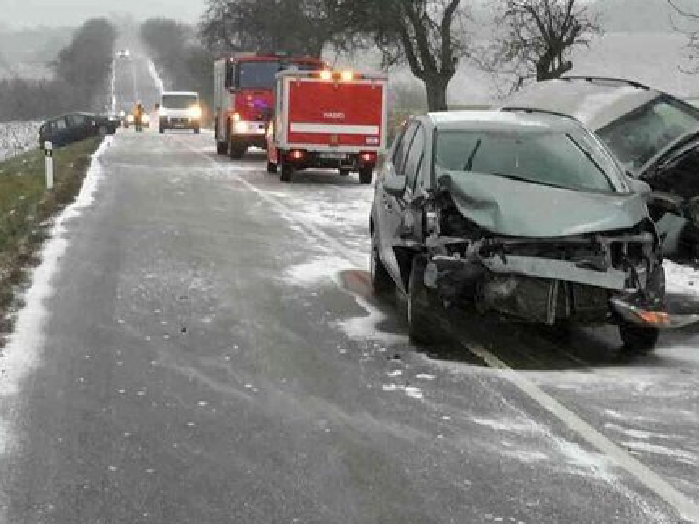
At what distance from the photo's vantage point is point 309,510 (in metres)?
5.24

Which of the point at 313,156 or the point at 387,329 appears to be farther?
the point at 313,156

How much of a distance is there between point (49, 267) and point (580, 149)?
583cm

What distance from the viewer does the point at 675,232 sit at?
525 inches

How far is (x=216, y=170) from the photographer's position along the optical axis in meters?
27.8

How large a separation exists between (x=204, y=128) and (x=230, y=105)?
112 feet

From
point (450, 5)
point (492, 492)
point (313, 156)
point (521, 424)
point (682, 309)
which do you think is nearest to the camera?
point (492, 492)

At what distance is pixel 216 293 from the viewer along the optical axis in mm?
10901

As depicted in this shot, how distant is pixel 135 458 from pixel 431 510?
1653 millimetres

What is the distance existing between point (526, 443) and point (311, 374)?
1980 mm

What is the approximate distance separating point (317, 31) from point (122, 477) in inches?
1942

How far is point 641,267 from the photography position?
8.33 metres

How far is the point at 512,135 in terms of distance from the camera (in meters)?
9.77

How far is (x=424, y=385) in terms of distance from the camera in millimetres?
7537

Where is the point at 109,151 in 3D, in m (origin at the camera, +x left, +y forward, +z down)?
(7.47, 35.86, -3.44)

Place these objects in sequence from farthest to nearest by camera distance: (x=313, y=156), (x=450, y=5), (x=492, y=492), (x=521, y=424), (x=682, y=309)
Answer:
(x=450, y=5), (x=313, y=156), (x=682, y=309), (x=521, y=424), (x=492, y=492)

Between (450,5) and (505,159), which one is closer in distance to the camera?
(505,159)

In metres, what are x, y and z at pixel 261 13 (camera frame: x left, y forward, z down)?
(4.63, 60.55, -13.02)

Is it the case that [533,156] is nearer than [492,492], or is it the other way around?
[492,492]

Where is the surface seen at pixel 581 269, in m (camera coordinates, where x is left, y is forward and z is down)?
(-1.61, 8.09, 0.05)

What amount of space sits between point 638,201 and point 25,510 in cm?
536

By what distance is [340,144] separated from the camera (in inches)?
975

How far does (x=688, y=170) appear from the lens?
12872 mm
